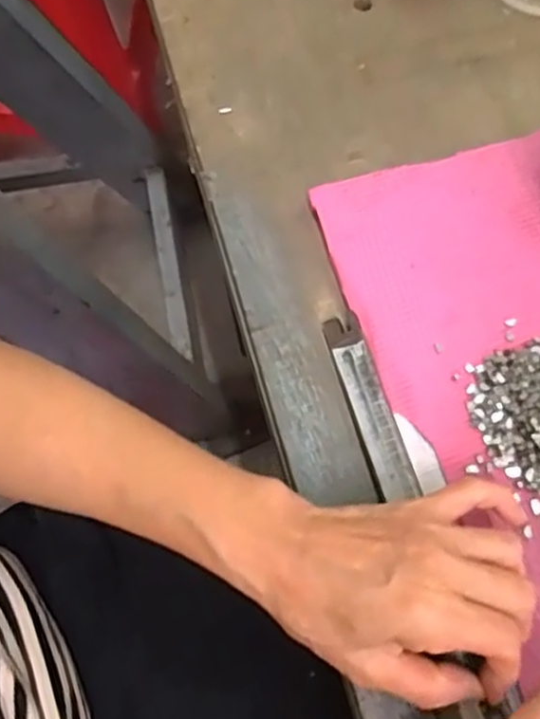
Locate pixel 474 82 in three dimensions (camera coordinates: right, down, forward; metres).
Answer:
(0.136, -0.185, 0.454)

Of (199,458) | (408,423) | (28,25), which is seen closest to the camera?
(199,458)

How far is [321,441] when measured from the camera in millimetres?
396

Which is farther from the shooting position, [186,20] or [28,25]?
[28,25]

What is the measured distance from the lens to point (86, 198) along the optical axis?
1.189 m

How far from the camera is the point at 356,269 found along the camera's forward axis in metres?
0.408

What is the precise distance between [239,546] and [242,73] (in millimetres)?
304

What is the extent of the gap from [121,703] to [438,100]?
0.445 meters

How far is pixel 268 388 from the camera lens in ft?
1.328

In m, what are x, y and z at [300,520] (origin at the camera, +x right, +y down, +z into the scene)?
(0.015, 0.075, 0.334)

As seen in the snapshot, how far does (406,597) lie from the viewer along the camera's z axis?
0.297 m

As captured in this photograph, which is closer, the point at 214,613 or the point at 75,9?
the point at 214,613

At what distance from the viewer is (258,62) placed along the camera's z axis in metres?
0.461

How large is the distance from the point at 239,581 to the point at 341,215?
0.705 ft

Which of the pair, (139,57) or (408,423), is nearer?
(408,423)

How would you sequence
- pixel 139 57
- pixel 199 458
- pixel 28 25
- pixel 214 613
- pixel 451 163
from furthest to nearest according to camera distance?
pixel 139 57
pixel 28 25
pixel 214 613
pixel 451 163
pixel 199 458

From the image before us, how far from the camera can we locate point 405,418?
0.384 meters

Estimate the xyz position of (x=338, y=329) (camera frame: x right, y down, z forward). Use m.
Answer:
(0.040, -0.017, 0.403)

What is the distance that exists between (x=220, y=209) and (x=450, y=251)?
0.141m

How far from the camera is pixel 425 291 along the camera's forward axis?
0.403 metres

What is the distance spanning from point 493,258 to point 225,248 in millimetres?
160

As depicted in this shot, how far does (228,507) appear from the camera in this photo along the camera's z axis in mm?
334

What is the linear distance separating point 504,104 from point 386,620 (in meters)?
0.337
